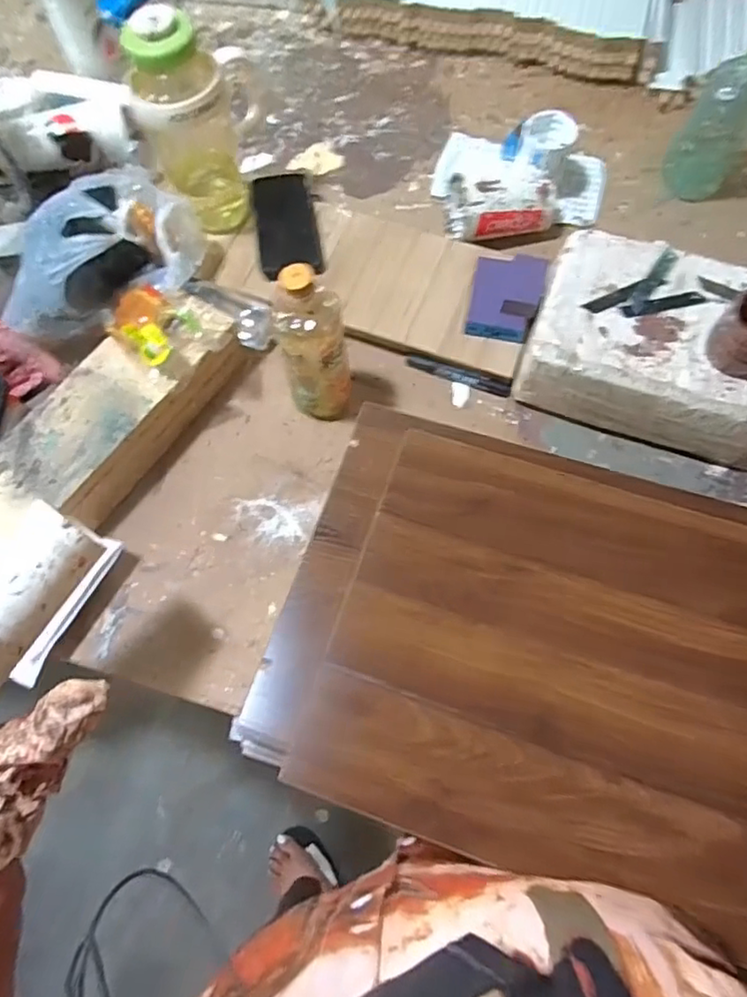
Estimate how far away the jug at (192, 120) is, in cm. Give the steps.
Opposite edges: (189, 18), (200, 221)
True size ≈ 23.8 cm
Size in the image = sqrt((200 - 189)^2 + (221 - 18)^2) = 203 px
Focal length ≈ 590 px
Distance = focal length * true size / size in the image = 590 * 23.8 / 203 = 69.2 cm
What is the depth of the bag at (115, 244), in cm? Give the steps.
Opposite edges: (1, 320), (202, 231)
True size ≈ 25.5 cm
Size in the image = sqrt((202 - 1)^2 + (320 - 231)^2) = 220 px
Distance = focal length * true size / size in the image = 590 * 25.5 / 220 = 68.4 cm
